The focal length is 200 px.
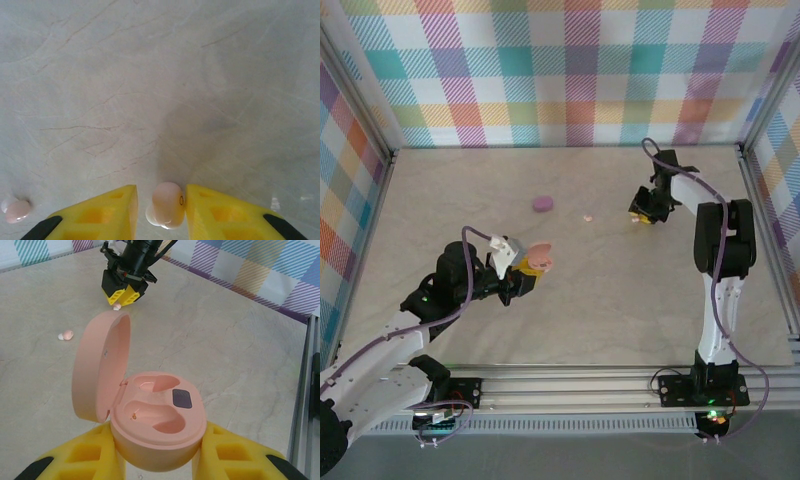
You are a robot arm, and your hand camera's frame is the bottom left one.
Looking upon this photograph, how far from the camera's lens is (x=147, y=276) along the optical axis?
1.325ft

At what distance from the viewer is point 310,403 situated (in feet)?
1.209

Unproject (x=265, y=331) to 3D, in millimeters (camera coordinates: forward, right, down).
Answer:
(504, 281, -75)

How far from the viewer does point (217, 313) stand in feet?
1.710

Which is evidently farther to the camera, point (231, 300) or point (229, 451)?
point (231, 300)

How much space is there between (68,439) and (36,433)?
4.1 cm

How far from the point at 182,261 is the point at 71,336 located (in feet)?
1.844

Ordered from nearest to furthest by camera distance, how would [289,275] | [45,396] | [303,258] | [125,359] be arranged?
[125,359]
[45,396]
[303,258]
[289,275]

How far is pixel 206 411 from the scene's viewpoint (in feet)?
1.047

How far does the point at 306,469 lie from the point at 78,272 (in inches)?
25.42

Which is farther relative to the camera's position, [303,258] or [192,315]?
[303,258]

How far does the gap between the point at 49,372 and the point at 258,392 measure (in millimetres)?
371

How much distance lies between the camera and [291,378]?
404 millimetres

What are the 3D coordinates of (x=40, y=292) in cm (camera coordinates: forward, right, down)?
(45.2, -27.2, -15.9)

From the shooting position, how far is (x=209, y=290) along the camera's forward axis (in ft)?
1.972

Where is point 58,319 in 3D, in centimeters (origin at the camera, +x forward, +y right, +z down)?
(40.3, -20.3, -8.5)

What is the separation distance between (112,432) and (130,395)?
1.9 cm

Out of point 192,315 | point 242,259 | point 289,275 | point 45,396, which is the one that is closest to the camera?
point 45,396

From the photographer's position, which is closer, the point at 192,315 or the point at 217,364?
the point at 217,364

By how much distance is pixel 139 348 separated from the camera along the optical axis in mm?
387

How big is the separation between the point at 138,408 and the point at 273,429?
321 millimetres

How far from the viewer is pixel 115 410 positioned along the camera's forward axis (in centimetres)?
7.6

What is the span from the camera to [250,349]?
44.6 centimetres
